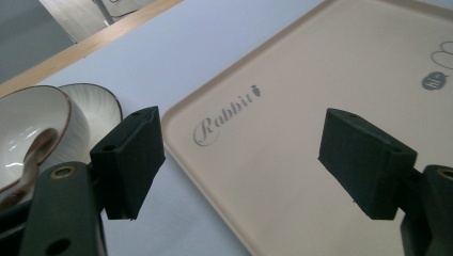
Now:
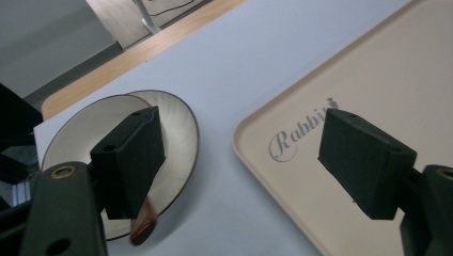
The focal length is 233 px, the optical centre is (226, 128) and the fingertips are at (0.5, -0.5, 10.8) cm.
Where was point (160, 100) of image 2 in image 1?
[91, 94]
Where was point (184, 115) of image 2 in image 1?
[113, 108]
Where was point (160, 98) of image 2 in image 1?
[91, 92]
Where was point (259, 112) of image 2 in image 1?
[186, 100]
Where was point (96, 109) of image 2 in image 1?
[5, 103]
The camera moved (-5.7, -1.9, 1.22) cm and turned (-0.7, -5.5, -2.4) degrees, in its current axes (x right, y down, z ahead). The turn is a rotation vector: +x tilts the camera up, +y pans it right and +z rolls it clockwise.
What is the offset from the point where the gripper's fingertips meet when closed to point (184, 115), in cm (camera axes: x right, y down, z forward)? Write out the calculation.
In image 1: (113, 108)
Lens distortion: small
Without the rotation = (113, 108) rotated by (0.7, 5.5, 2.4) degrees = (140, 102)
Disparity in x = 140 - 184 = -44 px
Pixels from centre = 140 - 226 = -86 px
Depth = (focal length * move right - pixels from centre * move ahead) / disparity = (233 * (-5.7) - (-86) * 1.22) / (-44) = (-1328.1 - (-104.92)) / (-44) = -1223.18 / (-44) = 27.8 cm
Right of the camera = (x - centre x) * depth / focal length = (184 - 226) * 27.8 / 233 = -5.0 cm
Down from the camera = (y - centre y) * depth / focal length = (115 - 128) * 27.8 / 233 = -1.6 cm
Offset = (right, down, depth) - fingertips = (-5.0, -1.6, 27.8) - (0.5, -0.5, 10.8) = (-5.5, -1.1, 17.0) cm
If I closed now, would that point be between the fingertips? no
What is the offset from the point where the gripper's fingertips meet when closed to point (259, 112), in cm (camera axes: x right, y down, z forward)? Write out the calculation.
In image 1: (186, 100)
Lens distortion: small
Without the rotation = (186, 100) rotated by (0.7, 5.5, 2.4) degrees = (210, 96)
Disparity in x = 210 - 259 = -49 px
Pixels from centre = 210 - 226 = -16 px
Depth = (focal length * move right - pixels from centre * move ahead) / disparity = (233 * (-5.7) - (-16) * 1.22) / (-49) = (-1328.1 - (-19.52)) / (-49) = -1308.58 / (-49) = 26.7 cm
Right of the camera = (x - centre x) * depth / focal length = (259 - 226) * 26.7 / 233 = 3.8 cm
Down from the camera = (y - centre y) * depth / focal length = (112 - 128) * 26.7 / 233 = -1.8 cm
Offset = (right, down, depth) - fingertips = (3.8, -1.8, 26.7) - (0.5, -0.5, 10.8) = (3.3, -1.3, 15.9) cm
If I closed now, would that point be between the fingertips? no
